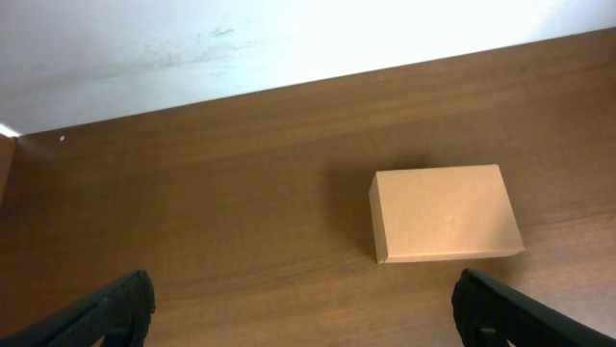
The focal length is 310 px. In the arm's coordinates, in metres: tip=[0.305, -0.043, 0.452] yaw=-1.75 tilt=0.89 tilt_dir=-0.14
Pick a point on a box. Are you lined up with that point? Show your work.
Box: at (444, 220)
Spot straight below the gripper: (321, 312)
Gap right in the image ≈ 0.186 m
Gap up in the image ≈ 0.125 m
Image right, in the arm's axes = (cos(yaw), sin(yaw)) = (cos(-1.75), sin(-1.75)) = (-0.178, -0.984)
Image up, in the arm's axes = (-sin(yaw), cos(yaw)) = (0.984, -0.178)
Move = gap right × image right + gap up × image up = 0.186 × (-0.178, -0.984) + 0.125 × (0.984, -0.178) = (0.090, -0.205) m
Target = tip + move = (0.305, -0.043) + (0.090, -0.205) = (0.395, -0.248) m
Length of the move = √(0.090² + (-0.205)²) = 0.224 m
Lined up (within 0.02 m)? 0.224 ≥ 0.02, so no
